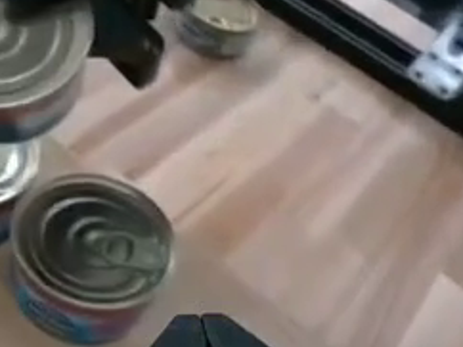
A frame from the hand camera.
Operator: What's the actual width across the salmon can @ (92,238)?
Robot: Somewhere near 81 millimetres.
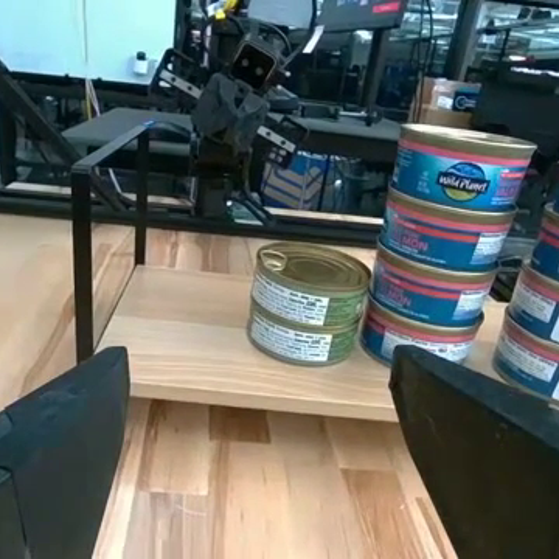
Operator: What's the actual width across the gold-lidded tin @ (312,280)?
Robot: Somewhere near 78 millimetres.
